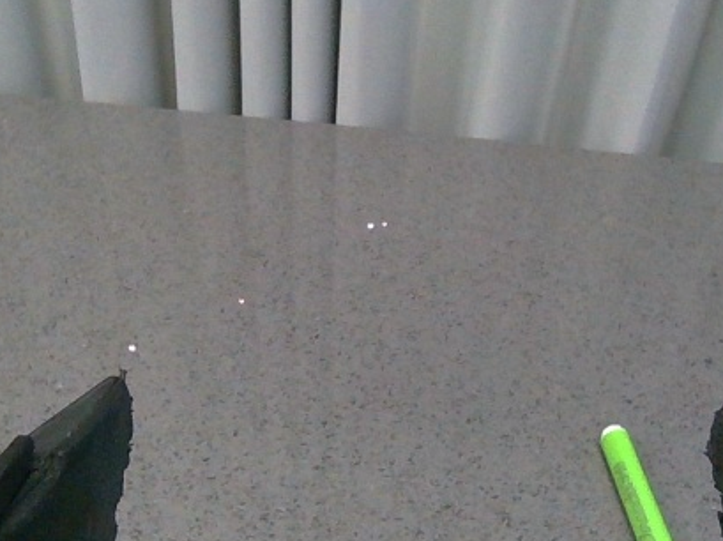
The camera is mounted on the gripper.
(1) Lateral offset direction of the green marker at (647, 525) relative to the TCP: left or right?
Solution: right
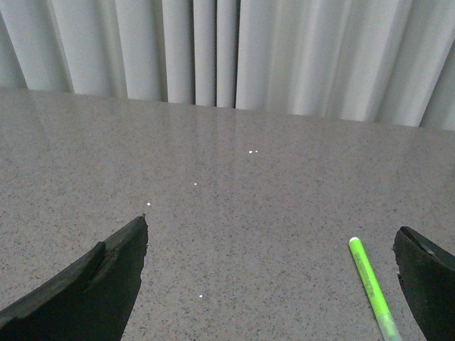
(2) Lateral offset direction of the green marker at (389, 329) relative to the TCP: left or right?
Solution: right
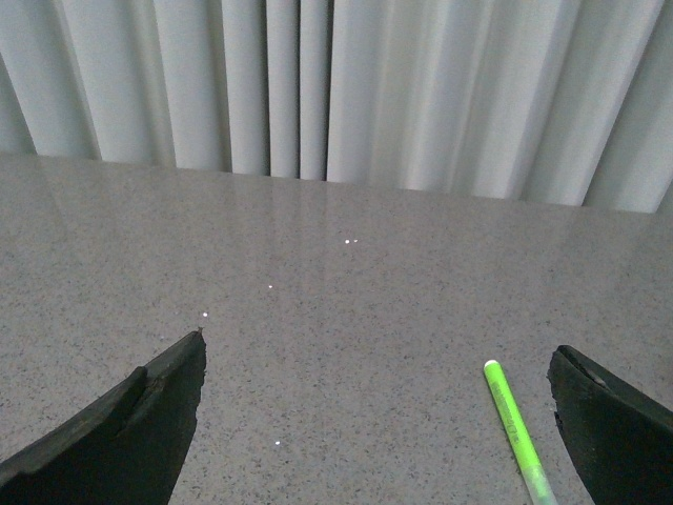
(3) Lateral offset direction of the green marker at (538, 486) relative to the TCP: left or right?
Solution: right
